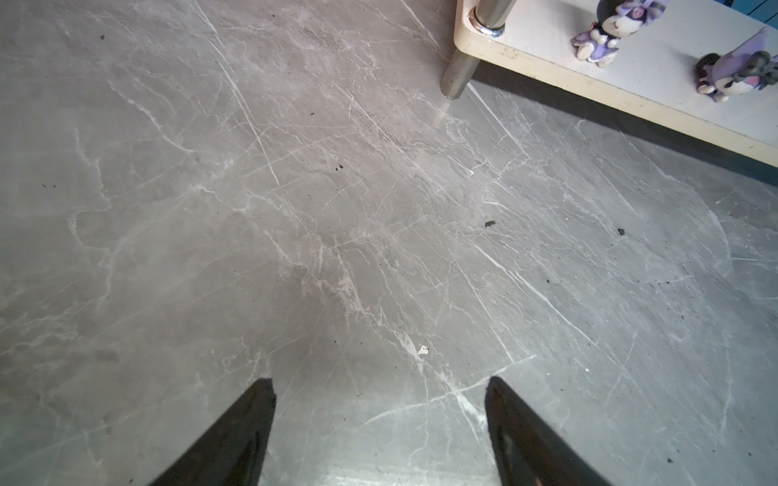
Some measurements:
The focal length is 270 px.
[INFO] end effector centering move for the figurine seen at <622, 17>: 17.8 cm to the right, 13.2 cm up
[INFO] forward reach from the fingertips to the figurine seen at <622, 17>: 17.7 cm
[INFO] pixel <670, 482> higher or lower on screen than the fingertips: lower
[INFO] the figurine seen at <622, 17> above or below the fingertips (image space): above
